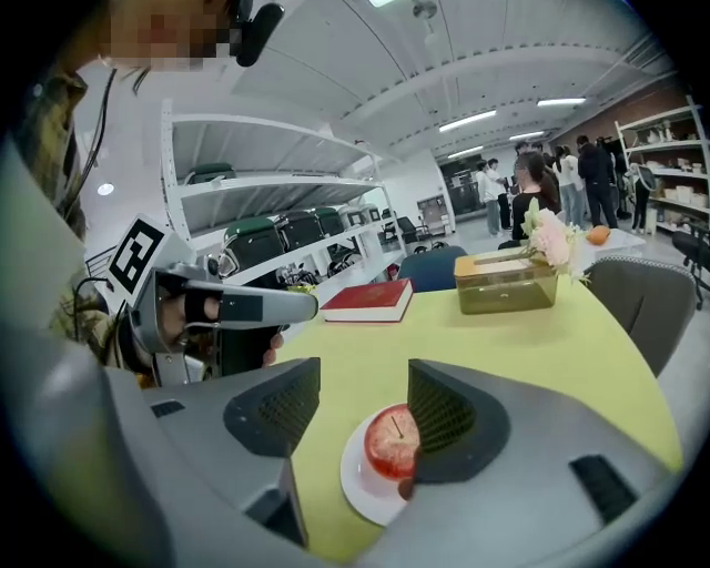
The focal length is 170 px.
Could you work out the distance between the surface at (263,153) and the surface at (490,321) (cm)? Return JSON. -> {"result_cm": 161.0}
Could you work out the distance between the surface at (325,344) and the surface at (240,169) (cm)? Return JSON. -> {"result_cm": 151.4}
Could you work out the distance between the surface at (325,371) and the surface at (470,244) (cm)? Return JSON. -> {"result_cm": 385.7}
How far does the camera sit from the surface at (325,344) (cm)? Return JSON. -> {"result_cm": 43.1}
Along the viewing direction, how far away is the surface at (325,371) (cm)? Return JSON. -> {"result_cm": 33.5}
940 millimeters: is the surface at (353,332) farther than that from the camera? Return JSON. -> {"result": false}
